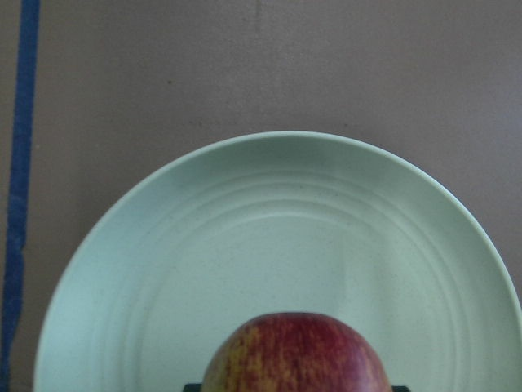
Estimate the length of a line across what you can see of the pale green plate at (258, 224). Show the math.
True size ≈ 20.1 cm
Edges: (71, 261), (502, 261)
Size in the image = 502 − 71 = 431 px
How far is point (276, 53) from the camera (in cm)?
21.4
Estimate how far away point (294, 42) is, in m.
0.215
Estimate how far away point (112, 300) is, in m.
0.184
